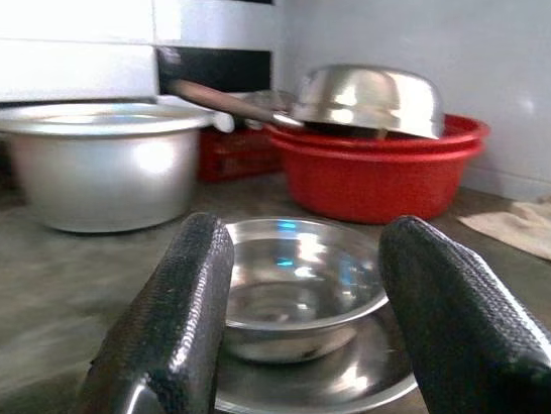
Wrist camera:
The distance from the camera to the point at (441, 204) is 486 mm.
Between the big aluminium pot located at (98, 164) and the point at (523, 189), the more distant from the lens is the point at (523, 189).
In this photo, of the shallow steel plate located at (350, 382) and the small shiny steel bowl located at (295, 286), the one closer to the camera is the shallow steel plate.
